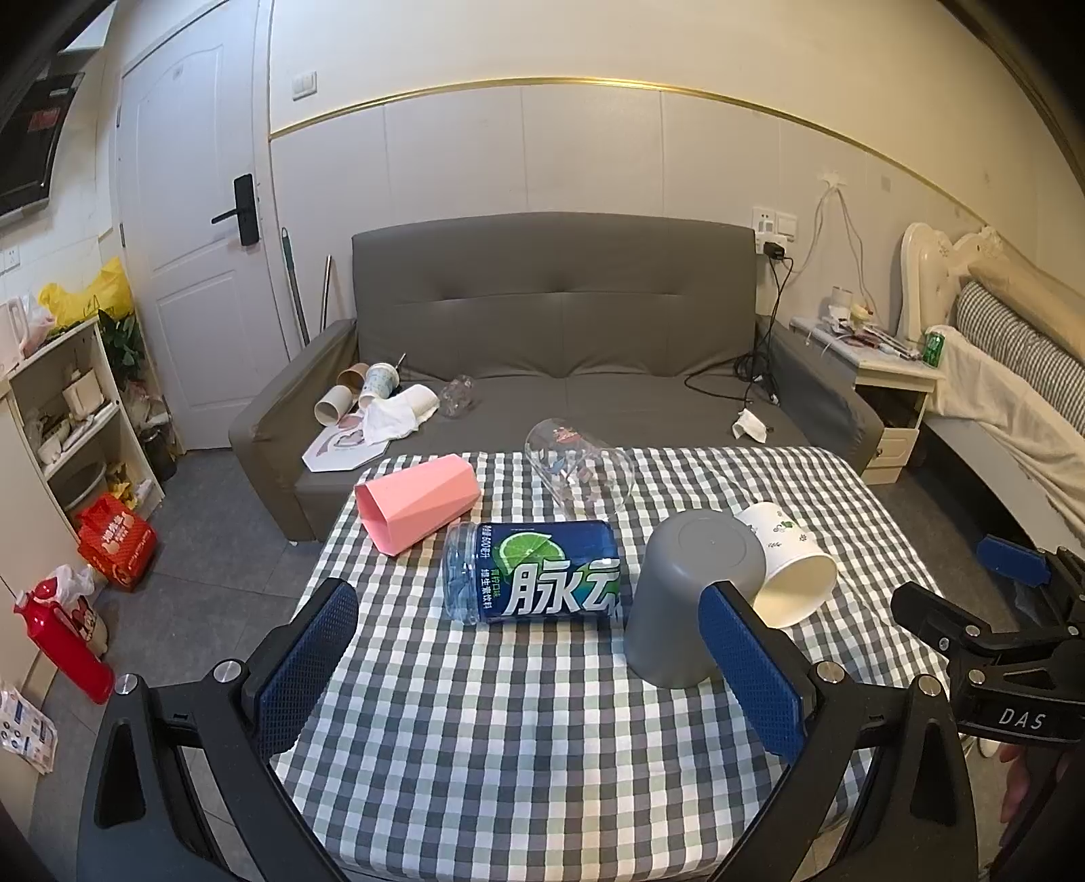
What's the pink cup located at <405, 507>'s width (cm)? 5.7 centimeters
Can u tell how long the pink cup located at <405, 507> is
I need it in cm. 10.6 centimeters
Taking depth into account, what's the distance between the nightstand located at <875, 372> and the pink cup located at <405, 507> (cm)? 124.8 centimeters
